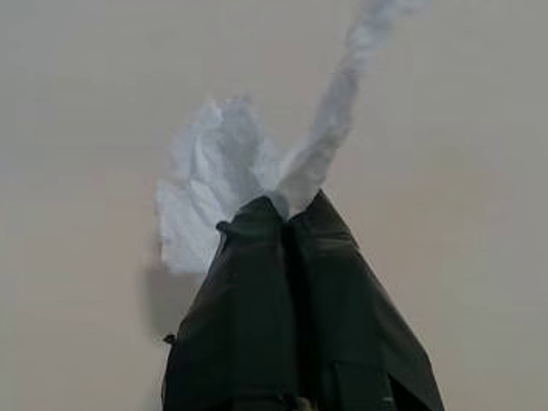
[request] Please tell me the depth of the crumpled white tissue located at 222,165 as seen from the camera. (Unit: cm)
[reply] approximately 11.1 centimeters
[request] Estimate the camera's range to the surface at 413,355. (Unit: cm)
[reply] approximately 7.4 centimeters
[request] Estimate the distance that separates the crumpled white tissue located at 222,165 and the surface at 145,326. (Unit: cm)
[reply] approximately 4.2 centimeters
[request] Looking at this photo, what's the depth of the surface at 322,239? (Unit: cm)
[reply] approximately 8.2 centimeters
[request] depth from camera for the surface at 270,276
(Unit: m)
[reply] approximately 0.075 meters
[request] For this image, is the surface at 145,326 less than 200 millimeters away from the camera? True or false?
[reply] true
